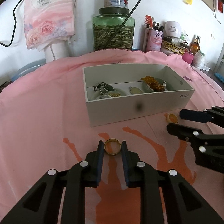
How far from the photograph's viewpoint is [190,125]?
15.2 cm

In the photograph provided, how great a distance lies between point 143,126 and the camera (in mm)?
150

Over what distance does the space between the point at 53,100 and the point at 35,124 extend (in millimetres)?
60

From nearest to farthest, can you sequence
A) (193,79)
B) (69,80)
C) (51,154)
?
(51,154)
(69,80)
(193,79)

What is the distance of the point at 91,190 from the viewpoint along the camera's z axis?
92 millimetres

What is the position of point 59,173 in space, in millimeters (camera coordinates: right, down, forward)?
(-42, 48, 66)

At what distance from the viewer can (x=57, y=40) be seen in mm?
191

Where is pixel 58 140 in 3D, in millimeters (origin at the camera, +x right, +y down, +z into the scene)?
(-74, 39, 130)

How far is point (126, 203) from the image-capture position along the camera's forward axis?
3.22 inches

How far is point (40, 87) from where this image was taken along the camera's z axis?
0.21m

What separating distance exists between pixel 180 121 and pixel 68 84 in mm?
231

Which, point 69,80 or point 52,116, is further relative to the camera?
point 69,80

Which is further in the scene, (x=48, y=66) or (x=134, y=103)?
(x=48, y=66)

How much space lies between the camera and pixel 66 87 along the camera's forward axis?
204mm

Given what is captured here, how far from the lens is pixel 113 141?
13.4 cm

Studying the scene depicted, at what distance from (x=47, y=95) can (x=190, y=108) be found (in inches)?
11.64

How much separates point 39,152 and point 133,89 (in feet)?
0.64
